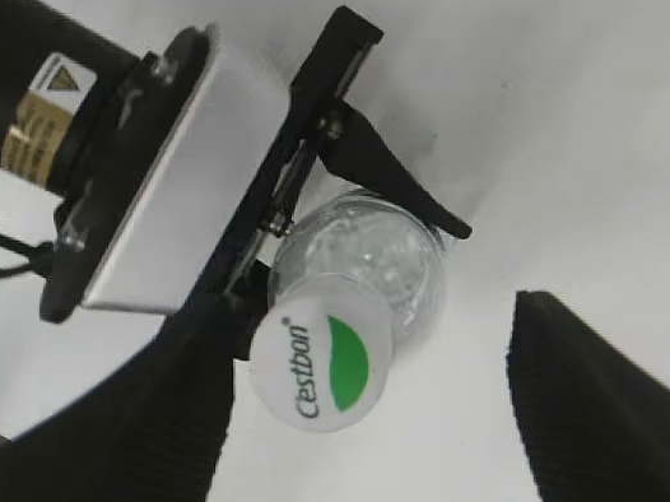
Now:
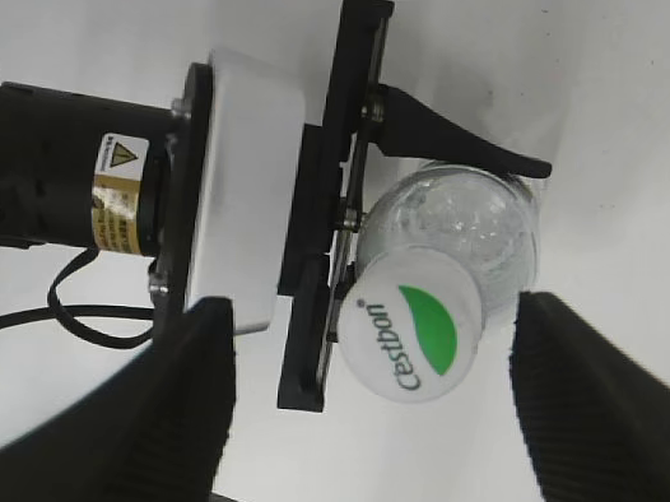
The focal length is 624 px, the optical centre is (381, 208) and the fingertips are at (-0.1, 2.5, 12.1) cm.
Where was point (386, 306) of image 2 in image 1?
[309, 331]
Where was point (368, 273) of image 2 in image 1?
[295, 291]
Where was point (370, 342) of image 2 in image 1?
[282, 361]
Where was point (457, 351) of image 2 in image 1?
[364, 393]
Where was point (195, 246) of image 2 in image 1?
[130, 213]
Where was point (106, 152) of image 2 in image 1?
[48, 72]
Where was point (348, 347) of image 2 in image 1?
[257, 360]
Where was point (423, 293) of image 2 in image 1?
[348, 328]
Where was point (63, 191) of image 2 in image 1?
out of view
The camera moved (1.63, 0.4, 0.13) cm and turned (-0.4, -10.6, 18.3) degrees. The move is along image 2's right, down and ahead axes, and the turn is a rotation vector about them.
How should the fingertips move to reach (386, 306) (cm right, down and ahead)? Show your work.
Same point in image 1: (309, 331)
Lens distortion: small
Without the rotation = (309, 331) rotated by (0.4, 10.6, -18.3) degrees = (465, 325)
Parallax in x = 465 - 386 = 79 px
Pixels from centre = 465 - 381 = 84 px
Depth = (focal length * move right - pixels from centre * move ahead) / parallax = (624 * 1.63 - 84 * 0.13) / 79 = (1017.12 - 10.92) / 79 = 1006.2 / 79 = 12.7 cm
Right of the camera = (x - centre x) * depth / focal length = (386 - 381) * 12.7 / 624 = 0.1 cm
Down from the camera = (y - centre y) * depth / focal length = (306 - 208) * 12.7 / 624 = 2.0 cm
From the fingertips = (right, down, depth) - fingertips = (0.1, 2.0, 12.7) - (-0.1, 2.5, 12.1) = (0.2, -0.5, 0.6) cm
Between the fingers? maybe
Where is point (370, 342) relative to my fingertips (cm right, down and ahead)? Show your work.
Same point in image 1: (282, 361)
Lens distortion: small
Without the rotation = (282, 361) rotated by (0.4, 10.6, -18.3) degrees = (448, 361)
Parallax in x = 448 - 370 = 78 px
Pixels from centre = 448 - 381 = 67 px
Depth = (focal length * move right - pixels from centre * move ahead) / parallax = (624 * 1.63 - 67 * 0.13) / 78 = (1017.12 - 8.71) / 78 = 1008.41 / 78 = 12.9 cm
Right of the camera = (x - centre x) * depth / focal length = (370 - 381) * 12.9 / 624 = -0.2 cm
Down from the camera = (y - centre y) * depth / focal length = (342 - 208) * 12.9 / 624 = 2.8 cm
From the fingertips = (right, down, depth) - fingertips = (-0.2, 2.8, 12.9) - (-0.1, 2.5, 12.1) = (-0.1, 0.3, 0.8) cm
Between the fingers? maybe
